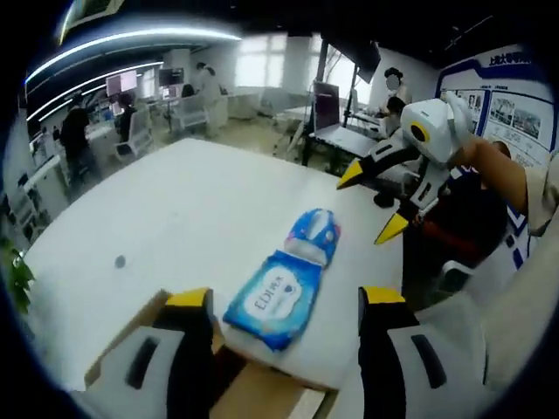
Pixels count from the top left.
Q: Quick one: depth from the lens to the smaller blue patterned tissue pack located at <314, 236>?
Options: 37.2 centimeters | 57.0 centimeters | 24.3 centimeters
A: 37.2 centimeters
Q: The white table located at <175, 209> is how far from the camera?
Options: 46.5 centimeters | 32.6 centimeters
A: 46.5 centimeters
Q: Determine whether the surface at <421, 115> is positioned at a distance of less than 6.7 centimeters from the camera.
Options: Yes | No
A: No
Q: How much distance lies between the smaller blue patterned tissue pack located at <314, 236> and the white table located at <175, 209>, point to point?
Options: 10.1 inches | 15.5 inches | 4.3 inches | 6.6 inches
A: 15.5 inches
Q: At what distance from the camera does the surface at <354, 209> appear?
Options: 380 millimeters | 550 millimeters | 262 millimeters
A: 550 millimeters
